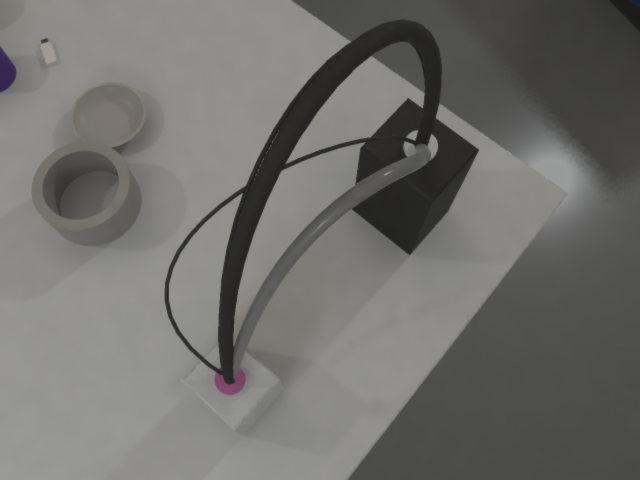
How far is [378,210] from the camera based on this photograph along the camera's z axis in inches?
25.52

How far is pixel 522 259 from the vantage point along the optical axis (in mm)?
1529

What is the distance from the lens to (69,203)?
2.301 ft

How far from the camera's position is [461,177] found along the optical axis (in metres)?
0.596

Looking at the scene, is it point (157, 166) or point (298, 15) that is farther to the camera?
point (298, 15)

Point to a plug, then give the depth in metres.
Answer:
(48, 52), 0.759 metres

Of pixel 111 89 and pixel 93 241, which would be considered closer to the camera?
pixel 93 241

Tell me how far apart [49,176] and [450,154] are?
0.402 metres

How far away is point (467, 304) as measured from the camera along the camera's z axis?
0.667m

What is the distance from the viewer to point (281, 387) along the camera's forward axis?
0.615 metres

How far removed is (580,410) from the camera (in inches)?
55.65

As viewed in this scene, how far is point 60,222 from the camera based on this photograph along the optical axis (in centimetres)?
64.3

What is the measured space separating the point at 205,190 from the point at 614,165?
4.096ft

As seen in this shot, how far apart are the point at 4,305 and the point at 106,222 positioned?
13.8cm

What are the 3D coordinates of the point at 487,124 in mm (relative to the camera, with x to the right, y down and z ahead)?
(422, -291, 1650)

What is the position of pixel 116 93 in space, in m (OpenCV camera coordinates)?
(-0.229, -0.165, 0.738)

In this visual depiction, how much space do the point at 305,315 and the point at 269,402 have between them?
9.5 cm

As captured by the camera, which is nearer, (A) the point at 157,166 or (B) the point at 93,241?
(B) the point at 93,241
